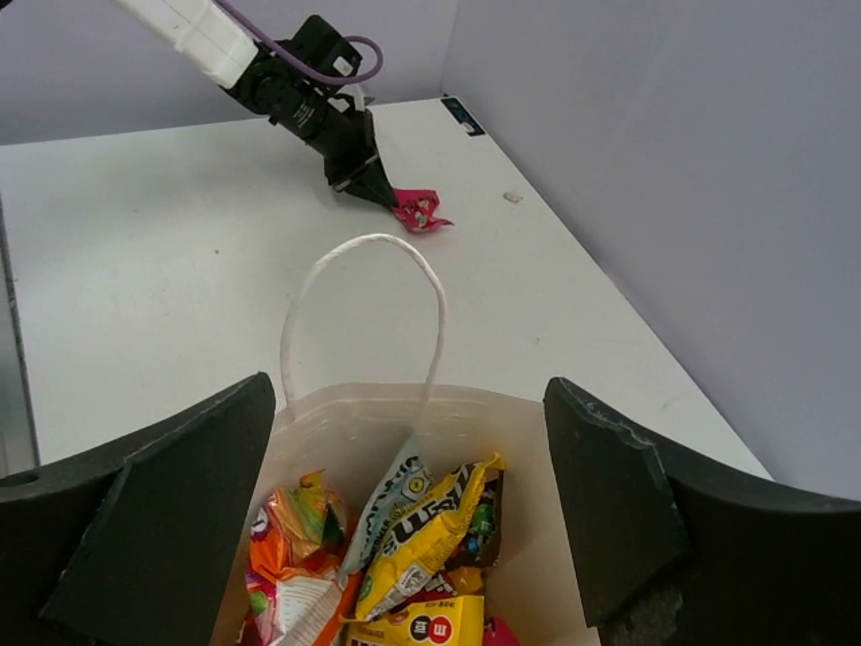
Prompt: How much is the distance from the small pink-red packet located at (417, 205) to the yellow packet located at (423, 539) (centimeters)? Use a full sentence.
Response: A straight line from the small pink-red packet located at (417, 205) to the yellow packet located at (423, 539) would be 51.6 cm long.

Prompt: Please, the length of the yellow packet located at (423, 539) (centimeters)? Use a full sentence.
Response: At full length, the yellow packet located at (423, 539) measures close to 11.8 cm.

Prompt: To pick up the yellow packet located at (423, 539), how wide is it across (centimeters)? Use a full sentence.
Response: The true width of the yellow packet located at (423, 539) is 3.7 cm.

